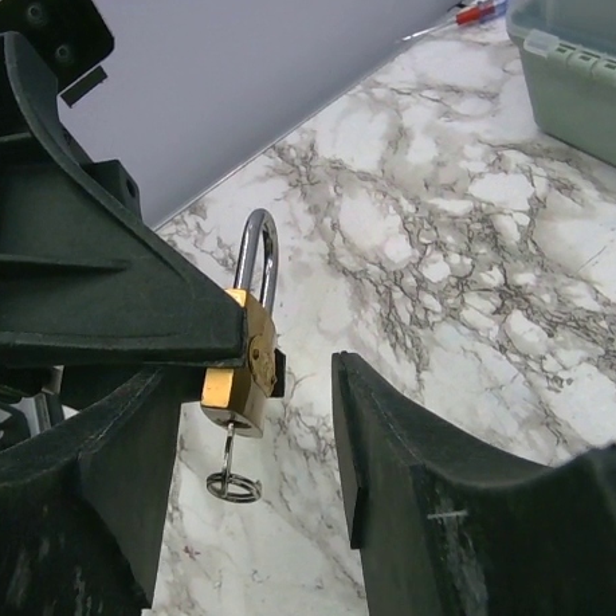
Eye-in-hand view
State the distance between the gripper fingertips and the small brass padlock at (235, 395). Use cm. About 2.4 centimetres.
